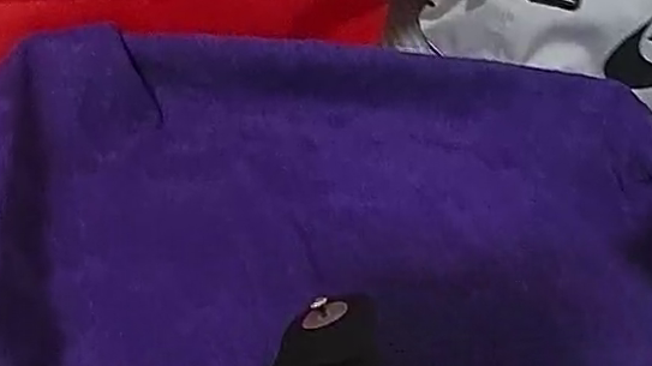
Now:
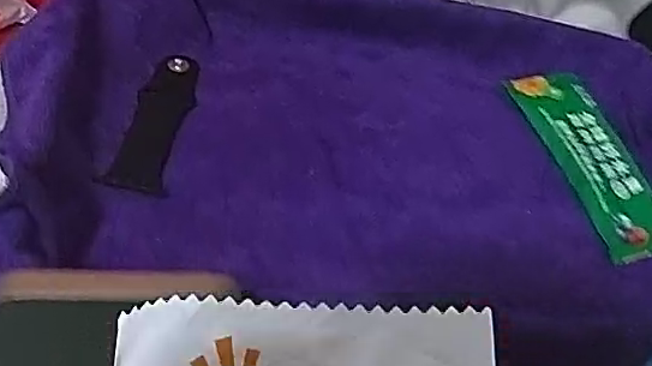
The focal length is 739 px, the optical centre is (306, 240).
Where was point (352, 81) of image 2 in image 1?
[320, 153]
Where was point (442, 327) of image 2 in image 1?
moved
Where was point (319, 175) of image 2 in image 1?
[299, 271]
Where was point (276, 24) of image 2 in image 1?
[232, 95]
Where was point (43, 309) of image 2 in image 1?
out of view
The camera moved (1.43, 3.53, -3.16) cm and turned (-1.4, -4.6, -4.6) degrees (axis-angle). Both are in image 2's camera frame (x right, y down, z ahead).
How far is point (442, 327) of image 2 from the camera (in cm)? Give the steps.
In image 1: it moved, so can't triangulate
Depth ≈ 11.6 cm
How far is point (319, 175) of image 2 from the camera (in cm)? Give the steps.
In image 1: (299, 271)
Lens distortion: small
Corrected for the turn = (299, 271) rotated by (1.4, 4.6, 4.6) degrees = (357, 255)
Disparity in y = 255 - 175 = 80 px
Pixels from centre = 255 - 240 = 15 px
Depth = (focal length × move down - pixels from centre × move ahead) / disparity = (739 × 3.53 - 15 × (-3.16)) / 80 = (2608.67 - (-47.4)) / 80 = 2656.07 / 80 = 33.2 cm
